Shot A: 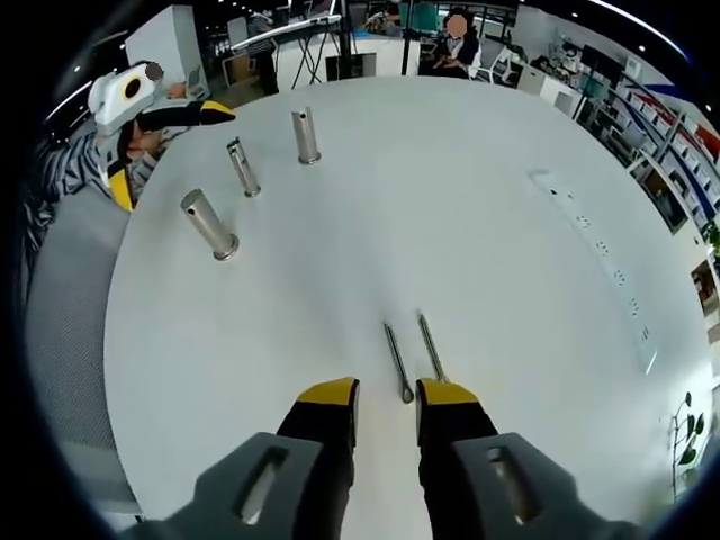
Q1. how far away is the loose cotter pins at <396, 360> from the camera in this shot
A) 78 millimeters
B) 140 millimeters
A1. B)

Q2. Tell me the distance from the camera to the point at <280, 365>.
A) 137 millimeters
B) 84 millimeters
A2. A)

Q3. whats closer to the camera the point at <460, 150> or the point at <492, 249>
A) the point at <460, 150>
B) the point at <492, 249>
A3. B)

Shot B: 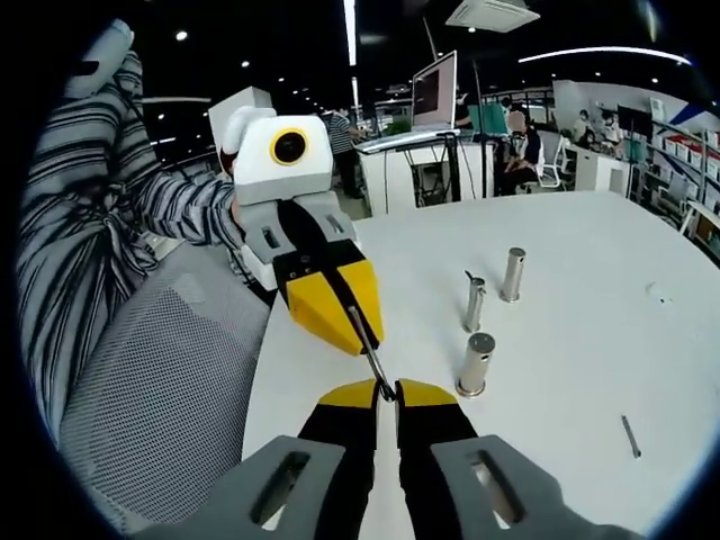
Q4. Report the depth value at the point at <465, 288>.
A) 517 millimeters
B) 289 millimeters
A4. B)

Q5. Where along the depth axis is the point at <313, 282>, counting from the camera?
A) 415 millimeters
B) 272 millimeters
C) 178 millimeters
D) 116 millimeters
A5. D)

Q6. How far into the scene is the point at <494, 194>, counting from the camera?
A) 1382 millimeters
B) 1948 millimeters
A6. B)

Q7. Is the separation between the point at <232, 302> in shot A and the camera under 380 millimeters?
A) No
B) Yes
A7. B)

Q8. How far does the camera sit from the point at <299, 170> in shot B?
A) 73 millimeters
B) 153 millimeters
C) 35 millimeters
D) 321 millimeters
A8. B)

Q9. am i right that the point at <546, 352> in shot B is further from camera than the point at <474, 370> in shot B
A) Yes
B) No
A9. A)

